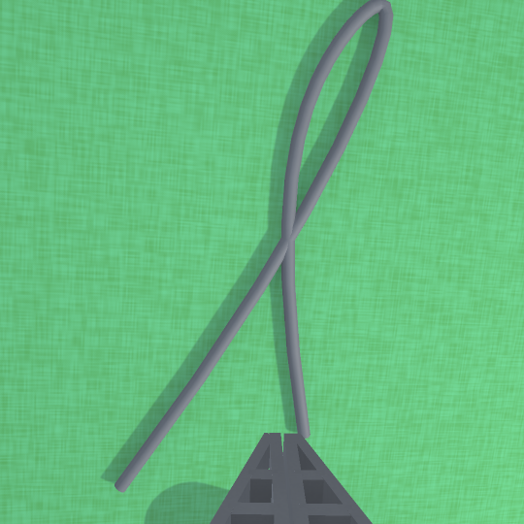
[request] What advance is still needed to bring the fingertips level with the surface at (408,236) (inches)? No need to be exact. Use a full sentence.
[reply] For the fingertips to be even with the surface at (408,236), the arm must advance 5 inches.
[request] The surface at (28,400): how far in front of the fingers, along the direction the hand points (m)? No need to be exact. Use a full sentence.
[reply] The approach-axis offset between the TCP and the surface at (28,400) is 0.07 meters.
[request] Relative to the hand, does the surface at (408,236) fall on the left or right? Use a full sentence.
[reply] Measured against the claw, the surface at (408,236) lies right.
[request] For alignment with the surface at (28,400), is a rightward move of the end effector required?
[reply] no
